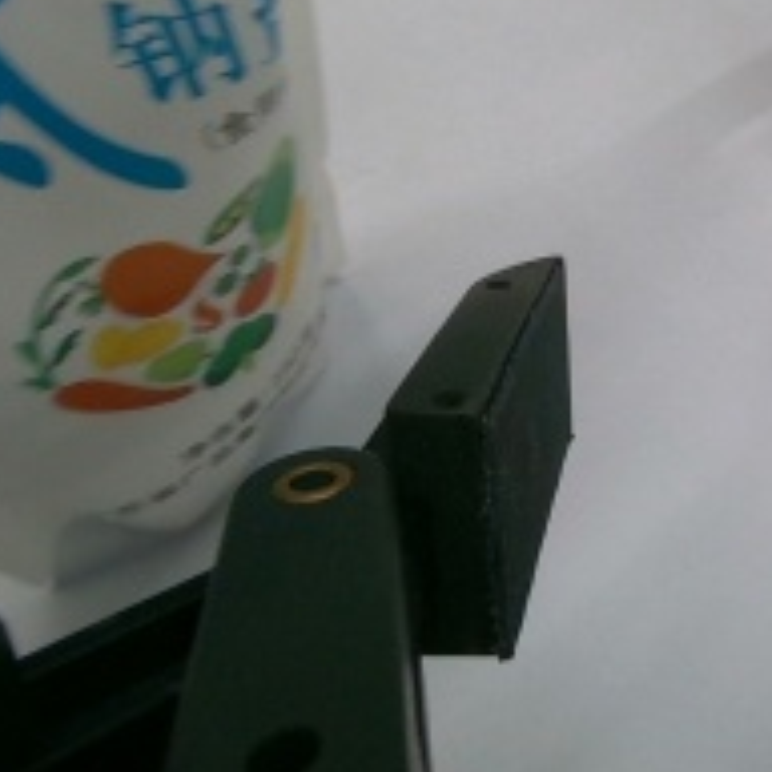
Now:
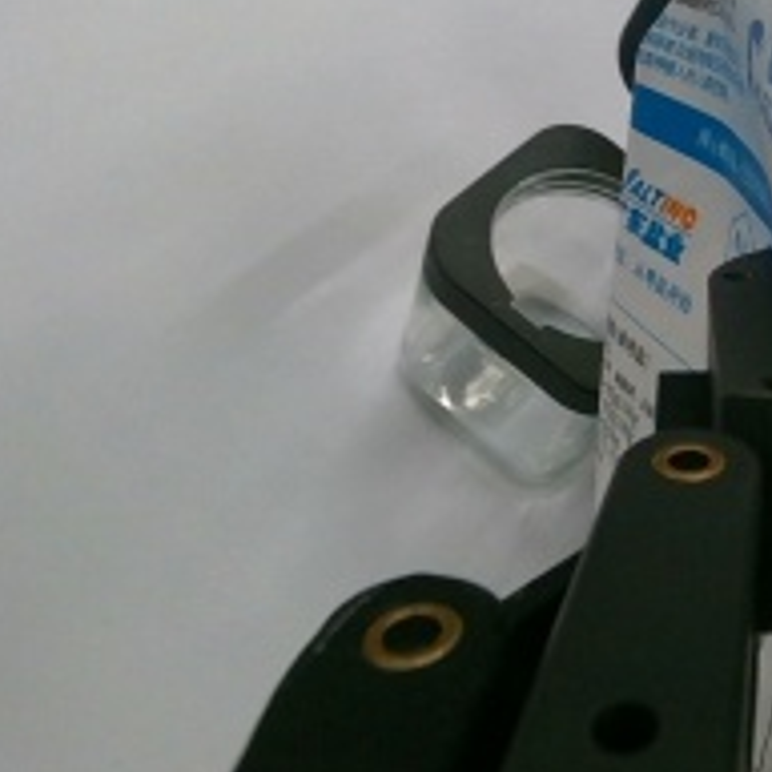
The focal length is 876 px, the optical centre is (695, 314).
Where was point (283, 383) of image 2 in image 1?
[727, 211]
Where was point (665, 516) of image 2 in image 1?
on the gripper
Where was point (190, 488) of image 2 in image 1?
[649, 299]
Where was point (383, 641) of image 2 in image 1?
on the gripper
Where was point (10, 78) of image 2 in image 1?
out of view
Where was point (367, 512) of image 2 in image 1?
out of view
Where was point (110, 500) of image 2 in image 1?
[576, 299]
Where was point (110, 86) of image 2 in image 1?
out of view
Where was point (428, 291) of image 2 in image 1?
out of view
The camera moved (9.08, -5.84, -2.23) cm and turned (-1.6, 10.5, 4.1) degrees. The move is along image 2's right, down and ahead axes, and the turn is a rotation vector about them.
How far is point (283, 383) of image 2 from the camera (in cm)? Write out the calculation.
In image 1: (727, 211)
Lens distortion: small
Without the rotation = (727, 211) rotated by (1.6, -10.5, -4.1) degrees = (557, 189)
Shift in x = 557 − 283 = 274 px
Pixels from centre = 557 − 695 = -138 px
Depth = (focal length × move right − pixels from centre × move ahead) / shift = (876 × 9.08 − (-138) × (-2.23)) / 274 = (7954.08 − 307.74) / 274 = 7646.34 / 274 = 27.9 cm
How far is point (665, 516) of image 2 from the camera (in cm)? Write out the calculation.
In image 1: it moves with the camera, so can't triangulate
Depth by eye ≈ 6.8 cm
